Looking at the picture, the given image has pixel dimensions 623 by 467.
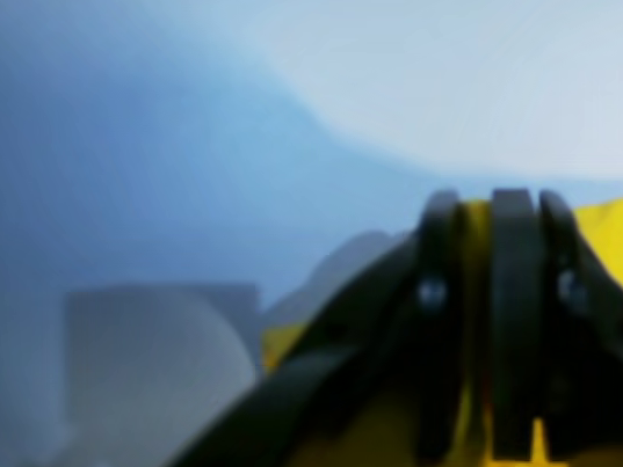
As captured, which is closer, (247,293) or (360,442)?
(360,442)

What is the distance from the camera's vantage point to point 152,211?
0.554ft

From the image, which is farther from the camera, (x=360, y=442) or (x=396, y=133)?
(x=396, y=133)

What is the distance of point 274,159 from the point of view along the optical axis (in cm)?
16.1

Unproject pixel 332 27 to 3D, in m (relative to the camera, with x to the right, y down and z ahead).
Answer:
(0.006, -0.049, 0.157)

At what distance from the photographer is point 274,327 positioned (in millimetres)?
161

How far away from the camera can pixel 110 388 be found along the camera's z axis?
172 mm

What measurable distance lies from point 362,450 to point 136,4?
12.8cm

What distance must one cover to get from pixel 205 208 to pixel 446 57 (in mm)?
68

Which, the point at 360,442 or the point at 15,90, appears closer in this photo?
the point at 360,442

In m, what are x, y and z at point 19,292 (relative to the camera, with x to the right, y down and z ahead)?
(-0.068, 0.015, 0.178)

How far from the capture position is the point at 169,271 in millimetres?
168

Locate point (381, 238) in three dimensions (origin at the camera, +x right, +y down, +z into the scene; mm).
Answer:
(17, 1, 154)

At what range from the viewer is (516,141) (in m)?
0.145

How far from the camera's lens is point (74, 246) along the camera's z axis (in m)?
0.174

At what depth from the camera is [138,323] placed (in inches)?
6.69

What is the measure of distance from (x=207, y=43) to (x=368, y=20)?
1.52 inches

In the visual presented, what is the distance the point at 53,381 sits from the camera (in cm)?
17.6

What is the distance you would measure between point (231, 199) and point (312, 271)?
2.6cm
